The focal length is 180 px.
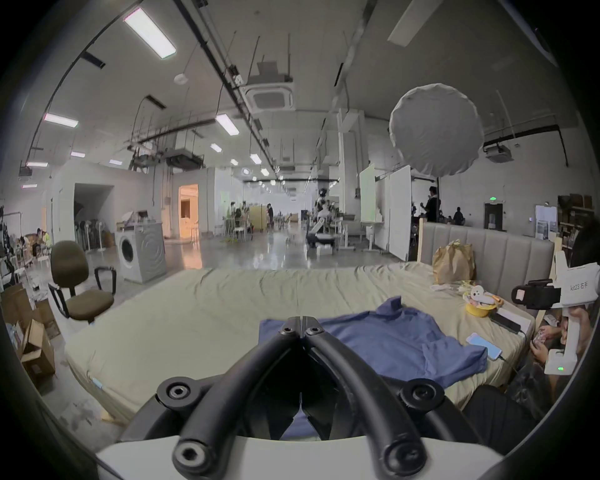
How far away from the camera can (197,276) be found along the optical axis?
107.0cm

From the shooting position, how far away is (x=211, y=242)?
5509mm

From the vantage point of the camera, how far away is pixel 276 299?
0.801 metres

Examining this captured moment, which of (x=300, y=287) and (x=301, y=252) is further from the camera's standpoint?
(x=301, y=252)

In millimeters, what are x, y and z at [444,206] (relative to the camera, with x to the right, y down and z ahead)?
(6725, -1582, 6392)

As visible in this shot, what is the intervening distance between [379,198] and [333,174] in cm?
419.6

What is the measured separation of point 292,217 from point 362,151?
13.375ft

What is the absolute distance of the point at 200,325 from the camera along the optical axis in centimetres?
55.1

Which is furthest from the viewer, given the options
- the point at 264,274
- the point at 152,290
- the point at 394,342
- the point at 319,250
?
the point at 319,250

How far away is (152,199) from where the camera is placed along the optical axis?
18.715 feet

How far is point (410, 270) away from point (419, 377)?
39.55 inches

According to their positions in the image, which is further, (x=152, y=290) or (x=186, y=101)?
(x=186, y=101)

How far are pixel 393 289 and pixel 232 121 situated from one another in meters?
5.018

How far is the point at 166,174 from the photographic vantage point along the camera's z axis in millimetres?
5901

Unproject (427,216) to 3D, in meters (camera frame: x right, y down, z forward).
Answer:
(3.071, -0.585, 3.542)

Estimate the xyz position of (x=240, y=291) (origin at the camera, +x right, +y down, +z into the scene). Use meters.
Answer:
(-0.315, 0.268, 0.878)

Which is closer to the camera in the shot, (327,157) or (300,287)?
(300,287)

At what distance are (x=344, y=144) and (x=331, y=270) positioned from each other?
6180 millimetres

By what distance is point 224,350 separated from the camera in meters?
0.443

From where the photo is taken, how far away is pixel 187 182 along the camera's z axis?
6386mm

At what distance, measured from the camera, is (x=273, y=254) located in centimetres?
408.0

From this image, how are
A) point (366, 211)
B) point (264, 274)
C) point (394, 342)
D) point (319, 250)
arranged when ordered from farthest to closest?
point (366, 211) > point (319, 250) > point (264, 274) > point (394, 342)

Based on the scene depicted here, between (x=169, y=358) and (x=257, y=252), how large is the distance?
394.3cm
